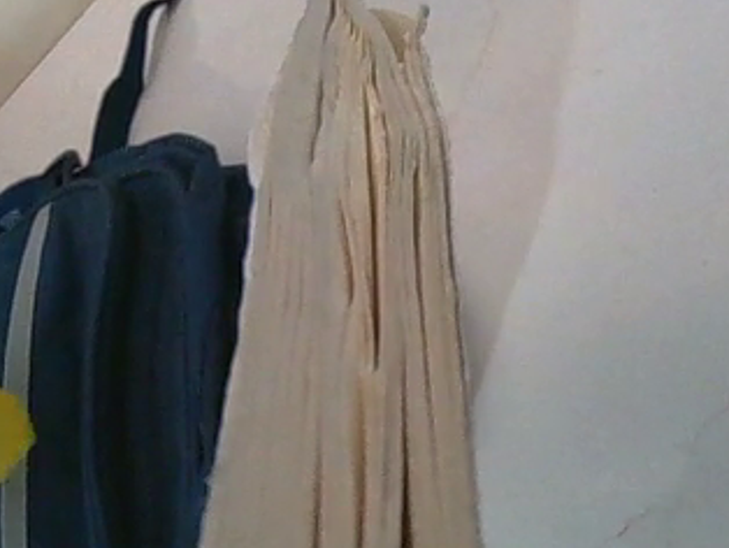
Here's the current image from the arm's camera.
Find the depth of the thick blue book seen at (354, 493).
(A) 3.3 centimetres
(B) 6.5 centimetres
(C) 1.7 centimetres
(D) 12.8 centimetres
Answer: B
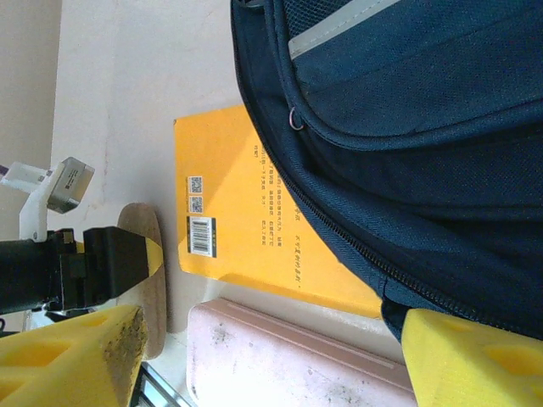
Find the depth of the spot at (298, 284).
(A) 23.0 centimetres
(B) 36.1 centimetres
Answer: A
